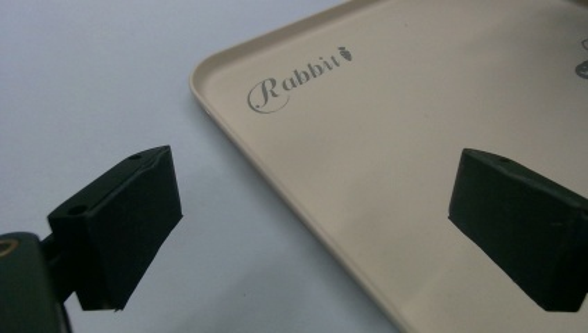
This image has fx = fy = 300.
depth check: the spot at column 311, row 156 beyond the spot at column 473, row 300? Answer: Yes.
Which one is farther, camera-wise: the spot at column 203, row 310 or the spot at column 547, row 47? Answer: The spot at column 547, row 47.
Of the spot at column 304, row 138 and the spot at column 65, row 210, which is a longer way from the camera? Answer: The spot at column 304, row 138 sits farther back.
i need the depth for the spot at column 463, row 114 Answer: About 20.5 cm from the camera.
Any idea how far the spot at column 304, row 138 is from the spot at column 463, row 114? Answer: approx 11.2 cm
